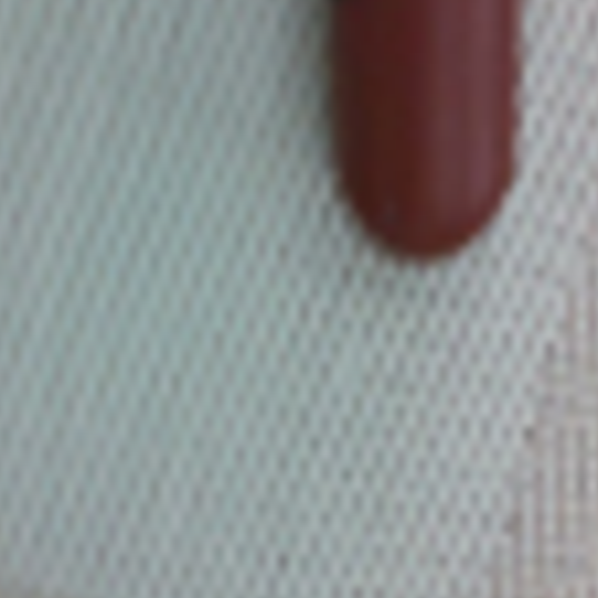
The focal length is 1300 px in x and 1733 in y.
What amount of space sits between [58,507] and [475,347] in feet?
0.181

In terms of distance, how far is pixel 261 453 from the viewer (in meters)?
0.167

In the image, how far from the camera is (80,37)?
0.152 metres

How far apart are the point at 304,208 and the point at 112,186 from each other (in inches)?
0.93

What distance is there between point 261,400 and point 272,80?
3.1 cm

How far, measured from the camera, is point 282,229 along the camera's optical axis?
0.526 ft

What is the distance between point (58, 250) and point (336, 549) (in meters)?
0.047

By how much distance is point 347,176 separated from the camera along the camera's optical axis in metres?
0.156

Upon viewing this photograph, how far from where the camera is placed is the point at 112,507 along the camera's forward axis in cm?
16.7

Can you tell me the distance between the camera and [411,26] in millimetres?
146

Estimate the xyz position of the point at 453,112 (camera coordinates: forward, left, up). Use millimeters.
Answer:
(149, -17, 16)

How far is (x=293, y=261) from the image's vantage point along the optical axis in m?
0.162

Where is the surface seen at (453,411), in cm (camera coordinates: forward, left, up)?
(16.9, -1.9, -1.1)

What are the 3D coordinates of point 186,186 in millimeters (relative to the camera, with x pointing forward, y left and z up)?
(158, 14, 10)

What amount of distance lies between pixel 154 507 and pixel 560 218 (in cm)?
5.7

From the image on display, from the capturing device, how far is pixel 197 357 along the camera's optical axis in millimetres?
163

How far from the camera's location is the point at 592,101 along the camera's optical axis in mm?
160

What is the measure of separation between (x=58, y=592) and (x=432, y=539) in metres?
0.049
